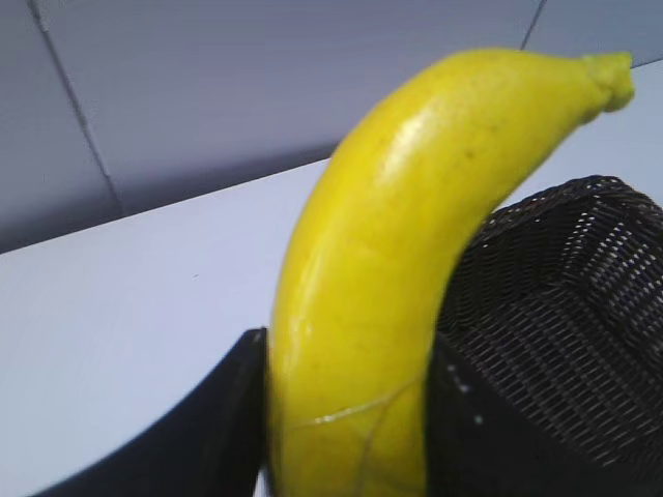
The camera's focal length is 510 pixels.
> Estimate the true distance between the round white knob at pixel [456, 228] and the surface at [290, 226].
can't see any round white knob
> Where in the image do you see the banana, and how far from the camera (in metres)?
[394, 260], 0.087 m
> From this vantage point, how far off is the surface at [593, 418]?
0.360 m
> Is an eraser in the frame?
nope
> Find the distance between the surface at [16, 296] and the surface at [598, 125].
0.567 m
